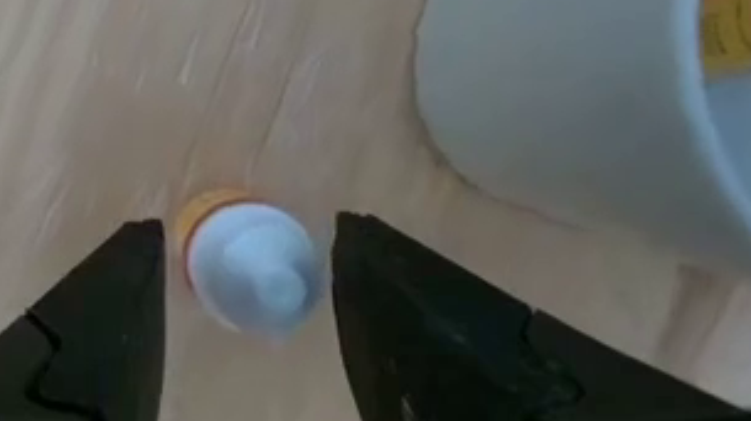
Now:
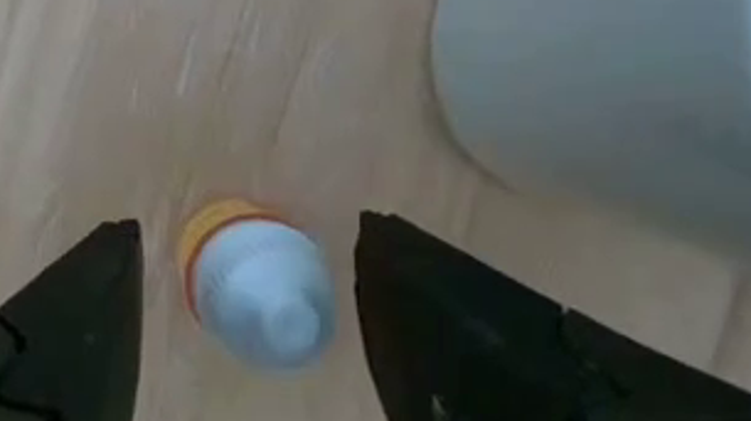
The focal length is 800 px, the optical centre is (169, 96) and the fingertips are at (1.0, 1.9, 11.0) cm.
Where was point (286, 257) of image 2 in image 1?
[276, 234]
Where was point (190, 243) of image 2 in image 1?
[188, 222]
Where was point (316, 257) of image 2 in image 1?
[303, 235]
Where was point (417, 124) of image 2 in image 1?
[398, 127]
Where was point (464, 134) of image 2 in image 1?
[441, 138]
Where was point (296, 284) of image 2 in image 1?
[285, 256]
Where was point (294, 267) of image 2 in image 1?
[283, 242]
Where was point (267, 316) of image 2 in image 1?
[259, 280]
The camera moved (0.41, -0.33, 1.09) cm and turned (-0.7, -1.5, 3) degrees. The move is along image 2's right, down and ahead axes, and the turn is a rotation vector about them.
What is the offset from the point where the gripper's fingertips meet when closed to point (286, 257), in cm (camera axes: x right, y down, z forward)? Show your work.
Same point in image 1: (276, 234)
Lens distortion: small
With the camera's turn undone = (276, 234) rotated by (0.7, 1.5, -3) degrees = (304, 218)
Shift in y = 218 − 257 = -39 px
Pixels from centre = 218 − 96 = 122 px
Depth = (focal length × move down − pixels from centre × move ahead) ÷ shift = (800 × (-0.33) − 122 × 1.09) ÷ (-39) = (-264 − 132.98) ÷ (-39) = -396.98 ÷ (-39) = 10.2 cm
Right of the camera = (x − centre x) × depth ÷ focal length = (286 − 169) × 10.2 ÷ 800 = 1.5 cm
Down from the camera = (y − centre y) × depth ÷ focal length = (257 − 96) × 10.2 ÷ 800 = 2.1 cm
Offset = (right, down, depth) − fingertips = (1.5, 2.1, 10.2) − (1.0, 1.9, 11.0) = (0.5, 0.2, -0.8) cm
Would closing now pinch that exact spot? yes
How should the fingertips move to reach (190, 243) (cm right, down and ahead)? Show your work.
Same point in image 1: (188, 222)
Lens distortion: small
With the camera's turn undone = (188, 222) rotated by (0.7, 1.5, -3) degrees = (215, 210)
Shift in y = 210 − 243 = -33 px
Pixels from centre = 210 − 96 = 114 px
Depth = (focal length × move down − pixels from centre × move ahead) ÷ shift = (800 × (-0.33) − 114 × 1.09) ÷ (-33) = (-264 − 124.26) ÷ (-33) = -388.26 ÷ (-33) = 11.8 cm
Right of the camera = (x − centre x) × depth ÷ focal length = (190 − 169) × 11.8 ÷ 800 = 0.3 cm
Down from the camera = (y − centre y) × depth ÷ focal length = (243 − 96) × 11.8 ÷ 800 = 2.2 cm
Offset = (right, down, depth) − fingertips = (0.3, 2.2, 11.8) − (1.0, 1.9, 11.0) = (-0.7, 0.3, 0.8) cm
Would closing now pinch that exact spot? maybe
